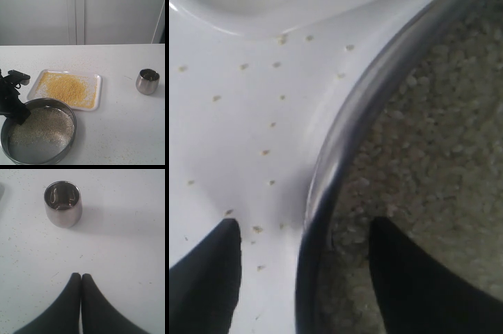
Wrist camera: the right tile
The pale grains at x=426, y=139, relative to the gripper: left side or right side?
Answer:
Right, I think.
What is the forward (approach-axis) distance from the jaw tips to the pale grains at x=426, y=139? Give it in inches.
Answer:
Around 0.4 inches to go.
